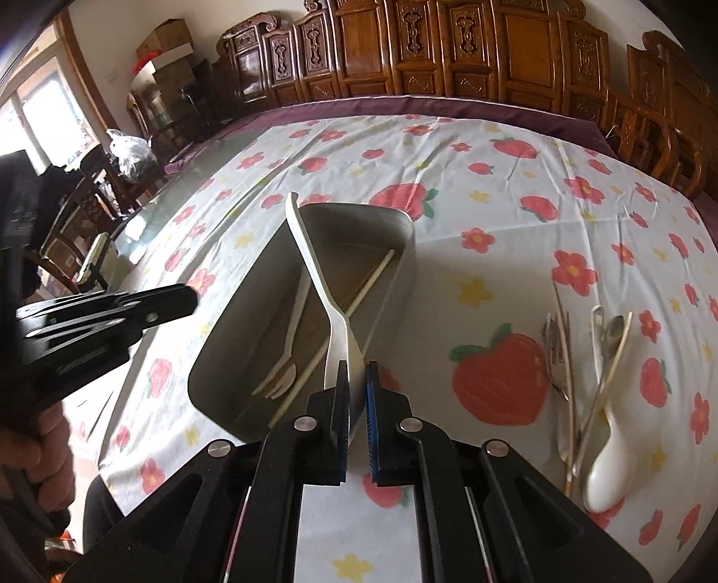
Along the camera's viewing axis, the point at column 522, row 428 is 16 centimeters out.
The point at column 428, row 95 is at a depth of 86 centimeters.
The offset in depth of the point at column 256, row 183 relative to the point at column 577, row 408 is 27 centimeters.
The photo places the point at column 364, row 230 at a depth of 26 centimeters.
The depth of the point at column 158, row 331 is 28 centimeters.
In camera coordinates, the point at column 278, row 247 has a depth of 25 centimeters.
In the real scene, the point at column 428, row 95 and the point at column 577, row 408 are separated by 117 centimeters, point to point.
